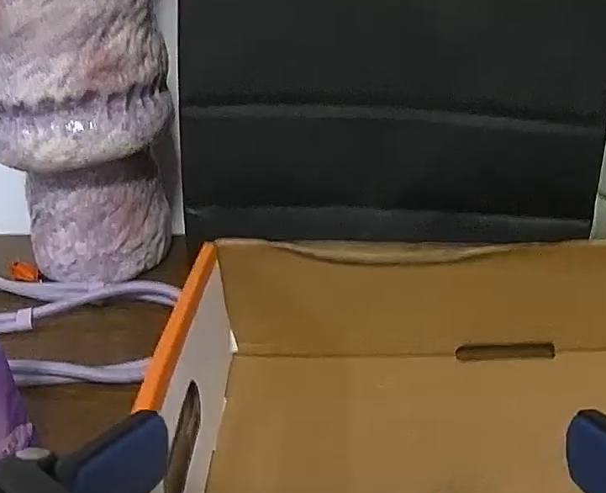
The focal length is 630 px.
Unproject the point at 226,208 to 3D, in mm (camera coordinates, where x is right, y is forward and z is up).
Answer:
(-47, 383, 23)

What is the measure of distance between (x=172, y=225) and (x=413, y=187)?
0.204m

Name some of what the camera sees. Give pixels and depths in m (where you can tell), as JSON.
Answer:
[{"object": "black paper bag", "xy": [398, 16], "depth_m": 0.329}, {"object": "open cardboard box", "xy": [457, 394], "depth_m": 0.313}, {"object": "lilac cable", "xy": [68, 299]}]

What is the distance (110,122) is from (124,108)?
0.013 metres

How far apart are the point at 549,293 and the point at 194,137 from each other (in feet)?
0.723

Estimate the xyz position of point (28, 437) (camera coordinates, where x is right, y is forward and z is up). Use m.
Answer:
(-0.132, 0.268, -0.088)

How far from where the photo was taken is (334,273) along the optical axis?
0.326 m

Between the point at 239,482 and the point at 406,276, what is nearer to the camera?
the point at 239,482

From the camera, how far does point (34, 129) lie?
360mm

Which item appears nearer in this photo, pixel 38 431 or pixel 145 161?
pixel 38 431

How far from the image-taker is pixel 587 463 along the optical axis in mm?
119

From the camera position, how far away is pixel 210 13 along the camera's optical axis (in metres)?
0.335

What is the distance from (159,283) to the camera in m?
0.397

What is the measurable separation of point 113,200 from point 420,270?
0.693 ft

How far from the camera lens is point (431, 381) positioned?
0.323m

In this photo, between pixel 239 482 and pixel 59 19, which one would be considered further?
pixel 59 19

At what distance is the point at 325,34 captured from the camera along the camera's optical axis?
338 mm

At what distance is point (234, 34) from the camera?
0.341m
